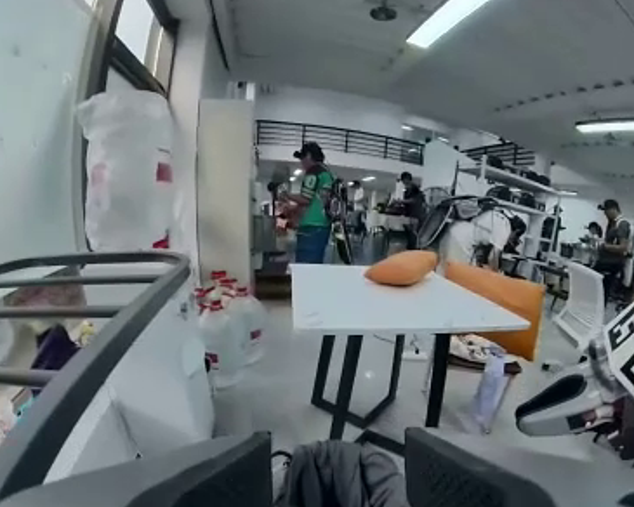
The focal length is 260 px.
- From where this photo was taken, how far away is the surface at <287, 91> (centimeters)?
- Approx. 602.8 cm.
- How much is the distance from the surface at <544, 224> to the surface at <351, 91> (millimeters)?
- Approx. 4211 mm.
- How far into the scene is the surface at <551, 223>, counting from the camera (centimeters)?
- Approx. 402.6 cm.
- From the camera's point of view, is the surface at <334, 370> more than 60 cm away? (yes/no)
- Yes.
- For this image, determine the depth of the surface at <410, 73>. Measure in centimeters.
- Approx. 318.6 cm.
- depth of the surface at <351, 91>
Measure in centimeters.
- Approx. 370.5 cm.
